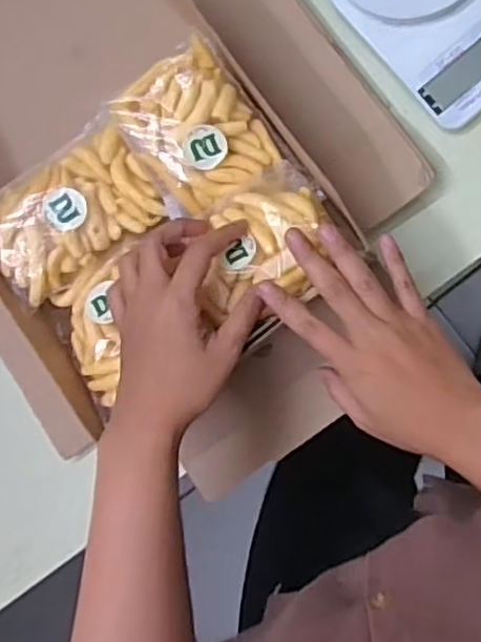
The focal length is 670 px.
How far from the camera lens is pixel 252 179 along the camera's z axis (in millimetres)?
448

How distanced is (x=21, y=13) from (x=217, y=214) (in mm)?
266

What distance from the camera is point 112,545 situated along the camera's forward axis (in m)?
0.390

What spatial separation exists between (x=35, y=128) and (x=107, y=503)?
31.8cm

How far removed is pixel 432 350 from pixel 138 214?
0.732 ft

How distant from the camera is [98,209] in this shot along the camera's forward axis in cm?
47.4

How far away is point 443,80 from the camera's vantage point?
0.439 meters

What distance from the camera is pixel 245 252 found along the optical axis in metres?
0.438

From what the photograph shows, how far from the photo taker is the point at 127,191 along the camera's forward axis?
0.476m

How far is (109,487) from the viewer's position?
1.295 feet

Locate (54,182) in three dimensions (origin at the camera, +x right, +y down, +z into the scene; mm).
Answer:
(-126, -98, 476)

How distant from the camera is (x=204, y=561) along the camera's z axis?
2.053 ft

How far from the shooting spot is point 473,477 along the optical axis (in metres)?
0.370

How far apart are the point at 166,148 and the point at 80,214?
2.92 inches

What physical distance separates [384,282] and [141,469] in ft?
0.574

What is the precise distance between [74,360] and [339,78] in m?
0.275

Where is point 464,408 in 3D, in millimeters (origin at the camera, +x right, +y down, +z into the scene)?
(130, 49, 382)

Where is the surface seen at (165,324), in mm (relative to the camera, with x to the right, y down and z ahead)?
(-42, -1, 409)
